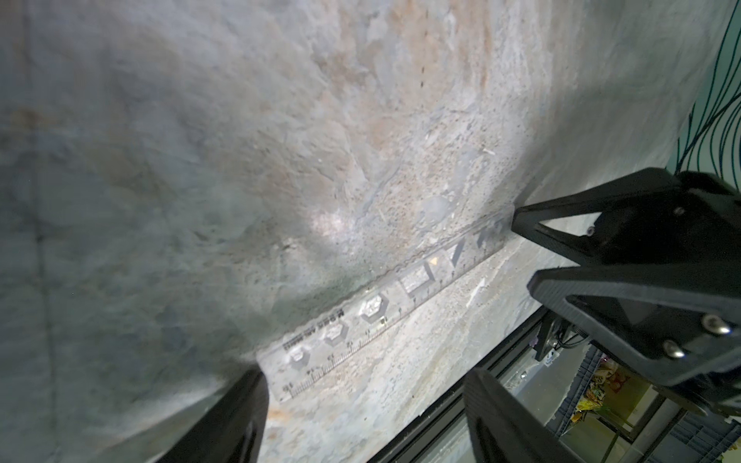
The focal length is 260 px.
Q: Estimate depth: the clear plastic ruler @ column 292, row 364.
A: About 105 millimeters.
